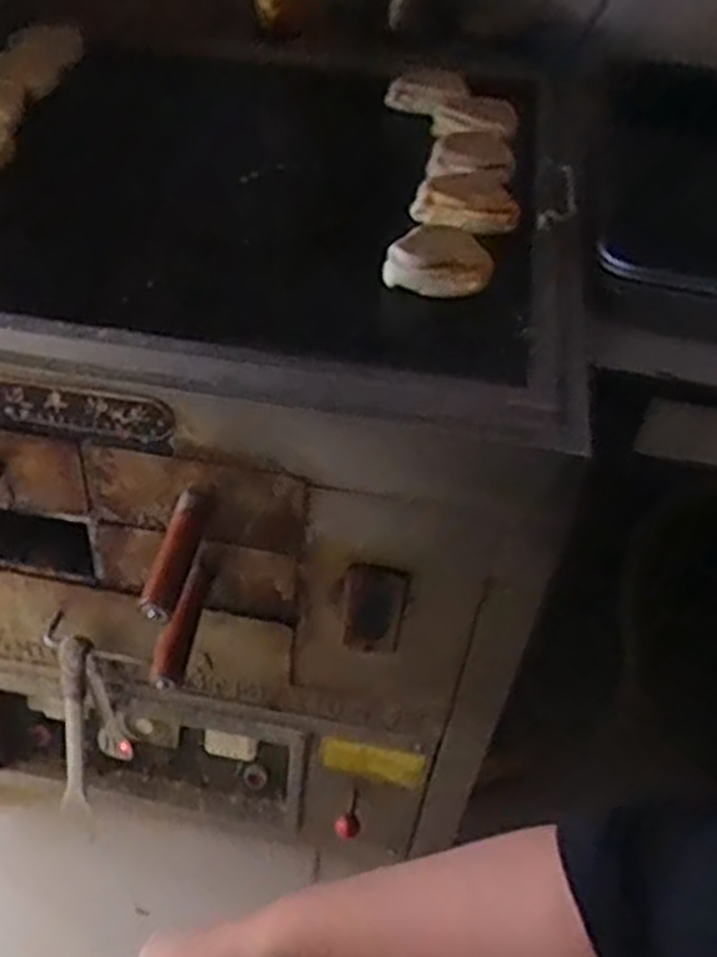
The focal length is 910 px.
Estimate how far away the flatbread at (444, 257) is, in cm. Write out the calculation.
Opposite edges: (385, 255), (494, 271)
True span ≈ 10.9 cm
Apparent span = √((494 − 385)² + (271 − 255)²) = 110 px
Distance from the camera = focal length × true span / apparent span = 910 × 10.9 / 110 = 90.2 cm
